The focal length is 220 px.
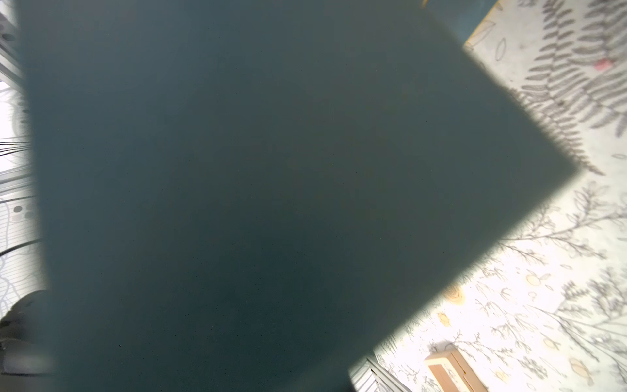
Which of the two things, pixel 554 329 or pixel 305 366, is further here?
pixel 554 329

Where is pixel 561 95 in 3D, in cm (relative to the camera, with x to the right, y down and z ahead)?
(15.4, -5.7, 13.4)

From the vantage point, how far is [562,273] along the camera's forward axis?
0.533 feet

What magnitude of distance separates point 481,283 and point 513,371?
9.1cm

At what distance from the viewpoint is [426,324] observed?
329mm

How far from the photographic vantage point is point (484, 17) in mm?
154

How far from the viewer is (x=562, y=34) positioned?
0.13m

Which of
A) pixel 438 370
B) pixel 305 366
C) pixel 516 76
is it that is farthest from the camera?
pixel 438 370

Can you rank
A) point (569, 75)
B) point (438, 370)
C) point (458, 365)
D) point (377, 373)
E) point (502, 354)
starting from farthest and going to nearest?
1. point (377, 373)
2. point (438, 370)
3. point (458, 365)
4. point (502, 354)
5. point (569, 75)

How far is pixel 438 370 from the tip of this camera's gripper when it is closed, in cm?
35.2

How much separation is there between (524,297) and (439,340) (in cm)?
16.8

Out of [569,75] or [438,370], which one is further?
[438,370]

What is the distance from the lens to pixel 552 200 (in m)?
0.16

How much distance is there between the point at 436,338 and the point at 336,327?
1.014 feet

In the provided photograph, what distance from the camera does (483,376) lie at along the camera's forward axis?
0.26m

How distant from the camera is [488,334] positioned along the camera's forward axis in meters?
0.24

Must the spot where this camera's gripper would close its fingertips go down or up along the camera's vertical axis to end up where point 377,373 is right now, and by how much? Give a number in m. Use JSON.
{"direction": "down", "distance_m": 0.402}

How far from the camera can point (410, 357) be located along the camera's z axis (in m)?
0.41

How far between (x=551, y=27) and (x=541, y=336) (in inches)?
8.79

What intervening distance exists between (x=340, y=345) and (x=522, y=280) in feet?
0.62

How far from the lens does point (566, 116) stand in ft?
0.44

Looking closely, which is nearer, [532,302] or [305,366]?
[305,366]

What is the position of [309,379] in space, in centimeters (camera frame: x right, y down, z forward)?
(0.0, 7.6, 9.7)

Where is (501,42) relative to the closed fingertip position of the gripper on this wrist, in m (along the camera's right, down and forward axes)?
(0.131, -0.149, 0.055)

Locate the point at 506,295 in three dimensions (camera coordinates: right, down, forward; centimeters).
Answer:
(18.4, 8.8, 20.6)

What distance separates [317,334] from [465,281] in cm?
22.0
